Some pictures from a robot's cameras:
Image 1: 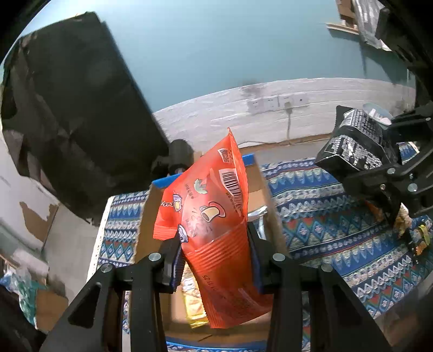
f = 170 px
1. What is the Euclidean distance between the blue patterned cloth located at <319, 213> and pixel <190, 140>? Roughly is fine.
0.84 m
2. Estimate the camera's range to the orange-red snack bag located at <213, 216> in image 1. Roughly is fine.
0.09 m
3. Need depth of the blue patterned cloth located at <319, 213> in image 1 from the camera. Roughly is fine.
0.29 m
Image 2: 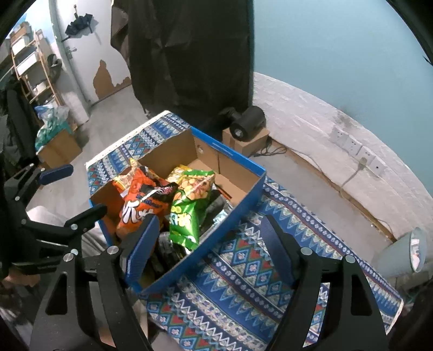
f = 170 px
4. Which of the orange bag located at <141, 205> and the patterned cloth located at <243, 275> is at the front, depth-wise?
the orange bag
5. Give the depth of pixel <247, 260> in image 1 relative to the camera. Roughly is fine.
0.09 m
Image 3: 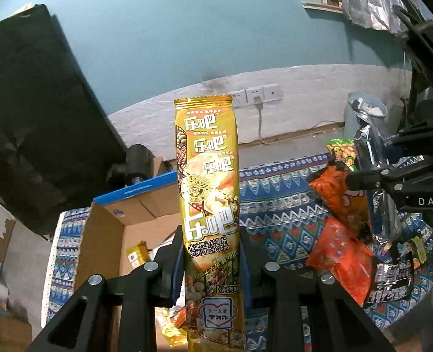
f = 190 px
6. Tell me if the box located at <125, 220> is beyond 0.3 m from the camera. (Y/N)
Y
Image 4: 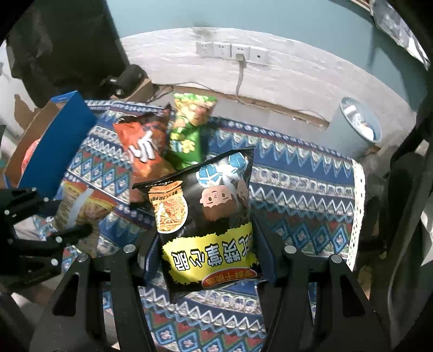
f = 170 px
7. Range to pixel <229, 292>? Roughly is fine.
0.20 m
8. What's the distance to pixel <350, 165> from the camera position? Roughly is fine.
0.23 m
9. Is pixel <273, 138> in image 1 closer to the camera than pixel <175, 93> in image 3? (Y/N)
N
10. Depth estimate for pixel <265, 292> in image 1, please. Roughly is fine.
0.06 m
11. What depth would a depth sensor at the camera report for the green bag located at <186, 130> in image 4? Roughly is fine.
0.25 m
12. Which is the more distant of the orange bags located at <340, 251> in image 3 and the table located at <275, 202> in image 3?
the table
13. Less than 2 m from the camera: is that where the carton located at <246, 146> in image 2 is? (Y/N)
Y
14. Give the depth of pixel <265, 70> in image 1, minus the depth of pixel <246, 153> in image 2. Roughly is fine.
-0.28 m
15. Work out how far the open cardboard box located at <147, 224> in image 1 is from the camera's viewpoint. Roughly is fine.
0.29 m
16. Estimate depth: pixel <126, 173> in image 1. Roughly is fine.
0.61 m
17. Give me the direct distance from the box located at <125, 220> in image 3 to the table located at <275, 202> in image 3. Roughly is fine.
0.33 m
